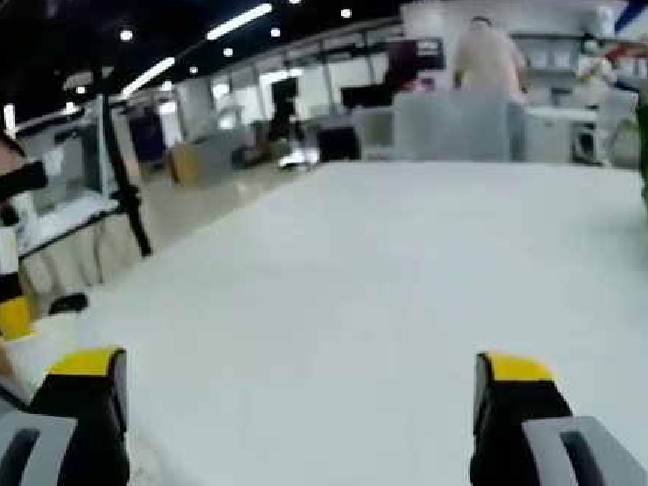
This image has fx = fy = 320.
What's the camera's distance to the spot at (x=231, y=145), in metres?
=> 4.979 m
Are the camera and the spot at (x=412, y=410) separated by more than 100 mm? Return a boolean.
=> true
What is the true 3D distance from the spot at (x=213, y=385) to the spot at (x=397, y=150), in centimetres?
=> 103.9 cm
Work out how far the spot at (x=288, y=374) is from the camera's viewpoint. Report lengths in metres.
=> 0.321 m
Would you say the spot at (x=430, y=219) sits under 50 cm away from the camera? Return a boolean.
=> false
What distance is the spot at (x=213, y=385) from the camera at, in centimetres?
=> 31.2 cm
